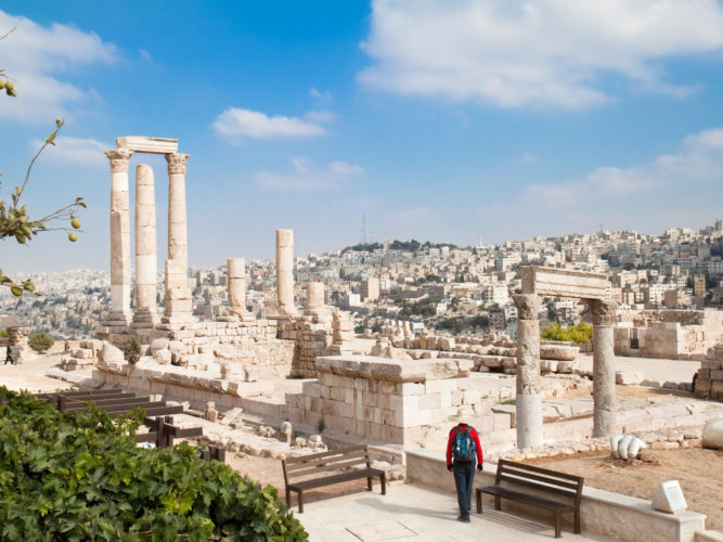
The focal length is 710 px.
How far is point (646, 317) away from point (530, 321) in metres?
23.1

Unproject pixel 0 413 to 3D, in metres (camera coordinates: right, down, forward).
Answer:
(-3.21, 1.27, 6.28)

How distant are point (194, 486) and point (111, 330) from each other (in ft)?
77.4

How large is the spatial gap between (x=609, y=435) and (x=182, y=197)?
2026 cm

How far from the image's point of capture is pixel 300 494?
7590 mm

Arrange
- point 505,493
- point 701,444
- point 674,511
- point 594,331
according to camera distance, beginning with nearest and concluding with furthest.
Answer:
point 674,511, point 505,493, point 701,444, point 594,331

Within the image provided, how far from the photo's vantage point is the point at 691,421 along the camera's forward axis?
14.1m

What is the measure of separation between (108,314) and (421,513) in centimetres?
2260

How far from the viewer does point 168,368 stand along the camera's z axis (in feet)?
63.1

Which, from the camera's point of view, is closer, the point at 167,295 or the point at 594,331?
the point at 594,331

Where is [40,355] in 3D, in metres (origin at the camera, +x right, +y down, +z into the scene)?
(-13.73, 3.60, 30.26)

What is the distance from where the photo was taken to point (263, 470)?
33.4 feet

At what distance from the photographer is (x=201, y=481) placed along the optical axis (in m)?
4.61

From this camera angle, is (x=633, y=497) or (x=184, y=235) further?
(x=184, y=235)

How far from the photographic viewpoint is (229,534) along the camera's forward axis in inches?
179

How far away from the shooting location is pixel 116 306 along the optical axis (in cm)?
2744

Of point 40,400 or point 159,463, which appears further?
point 40,400

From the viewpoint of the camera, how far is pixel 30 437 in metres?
5.06

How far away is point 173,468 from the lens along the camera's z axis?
4661 mm

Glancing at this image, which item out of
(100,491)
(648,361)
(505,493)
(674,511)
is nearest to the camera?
(100,491)

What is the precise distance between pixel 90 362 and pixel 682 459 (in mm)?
20559

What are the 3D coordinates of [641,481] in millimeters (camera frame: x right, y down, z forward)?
(3183, 2400, 8044)

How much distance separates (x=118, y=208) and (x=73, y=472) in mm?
23959
